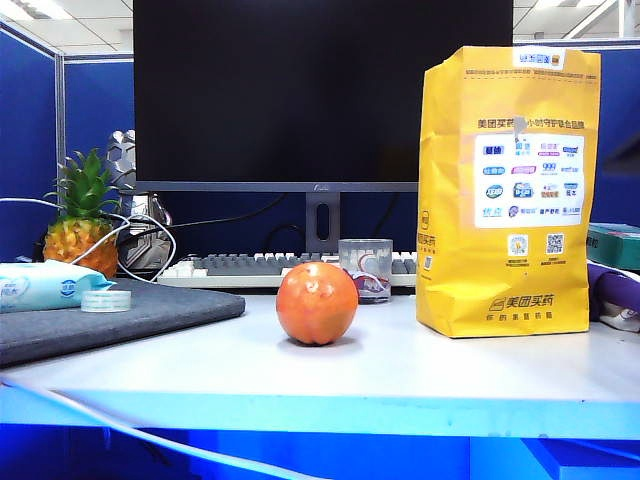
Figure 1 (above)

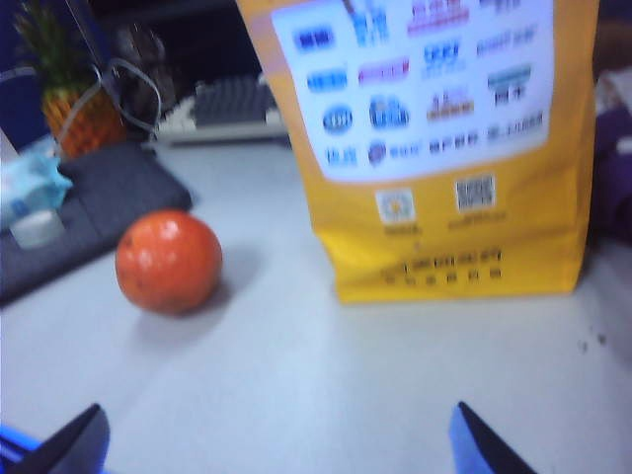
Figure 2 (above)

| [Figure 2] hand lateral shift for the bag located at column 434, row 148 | 2.4 in to the right |
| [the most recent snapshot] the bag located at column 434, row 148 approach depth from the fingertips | 5.7 in |
